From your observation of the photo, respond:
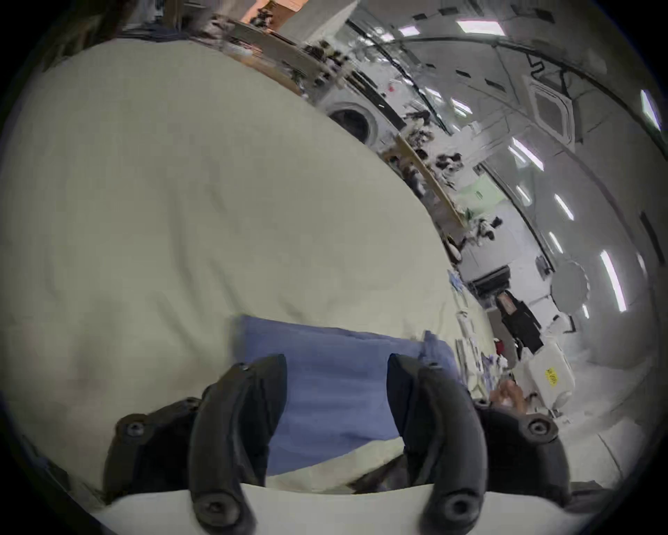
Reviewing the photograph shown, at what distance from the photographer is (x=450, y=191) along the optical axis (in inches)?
173.90

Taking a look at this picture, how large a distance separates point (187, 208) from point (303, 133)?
0.41m

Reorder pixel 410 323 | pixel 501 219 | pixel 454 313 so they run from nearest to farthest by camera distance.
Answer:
pixel 410 323
pixel 454 313
pixel 501 219

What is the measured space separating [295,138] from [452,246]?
4138mm

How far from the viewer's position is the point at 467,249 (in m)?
4.08

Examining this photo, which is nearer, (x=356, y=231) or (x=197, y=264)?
(x=197, y=264)

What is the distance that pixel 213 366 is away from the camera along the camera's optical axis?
0.403 feet

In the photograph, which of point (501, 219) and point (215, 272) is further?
point (501, 219)

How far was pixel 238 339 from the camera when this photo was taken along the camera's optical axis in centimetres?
14.7

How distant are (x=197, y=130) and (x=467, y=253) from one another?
5.19 meters

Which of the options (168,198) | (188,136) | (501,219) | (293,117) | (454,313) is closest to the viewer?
(168,198)

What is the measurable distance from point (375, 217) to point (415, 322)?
268 mm

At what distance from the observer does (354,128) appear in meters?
1.20

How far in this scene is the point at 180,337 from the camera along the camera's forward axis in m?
0.12

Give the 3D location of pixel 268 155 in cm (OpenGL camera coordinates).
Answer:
(-11.2, 19.1, -29.0)

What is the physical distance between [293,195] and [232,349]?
0.23 meters

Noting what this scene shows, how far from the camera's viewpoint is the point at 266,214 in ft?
0.76

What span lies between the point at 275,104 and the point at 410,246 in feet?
1.95

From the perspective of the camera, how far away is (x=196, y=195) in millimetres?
170

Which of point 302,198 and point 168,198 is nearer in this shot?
point 168,198

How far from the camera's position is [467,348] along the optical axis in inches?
24.56

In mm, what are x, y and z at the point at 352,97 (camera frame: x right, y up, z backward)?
(118, 1104, -964)

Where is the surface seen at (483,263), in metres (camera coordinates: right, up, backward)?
(3.602, 0.122, -3.906)
